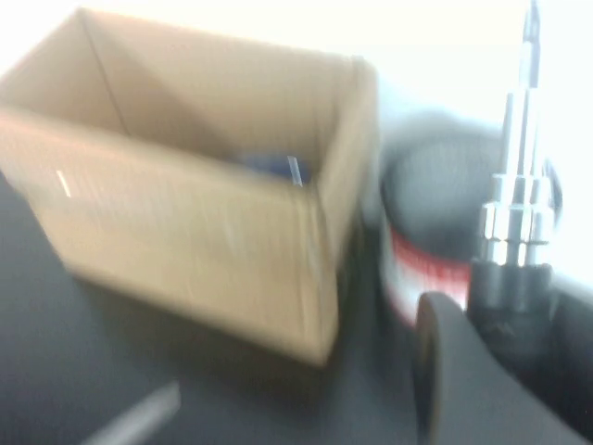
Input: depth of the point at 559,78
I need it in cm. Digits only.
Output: 30.7
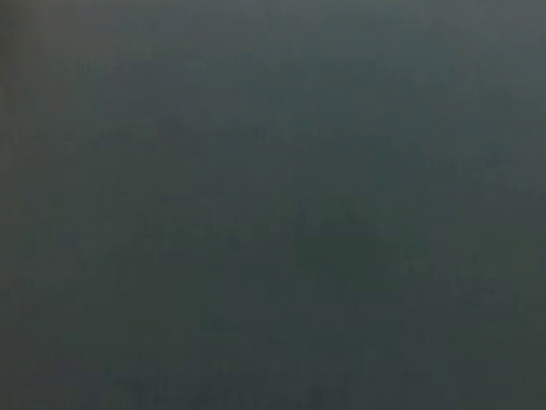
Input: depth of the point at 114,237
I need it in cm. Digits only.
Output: 32.1
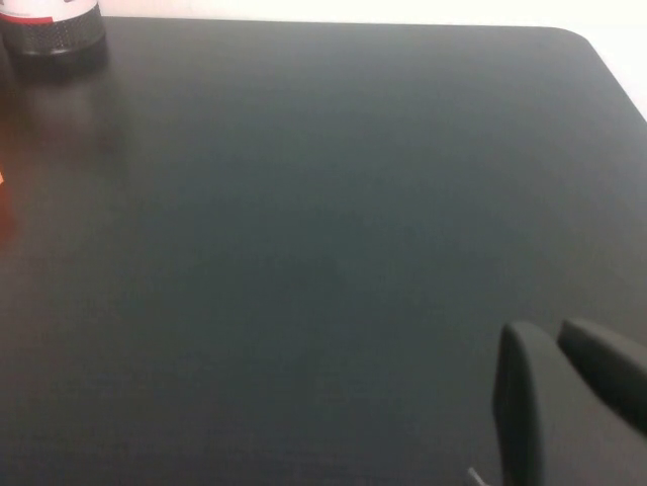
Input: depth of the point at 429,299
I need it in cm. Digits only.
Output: 31.0
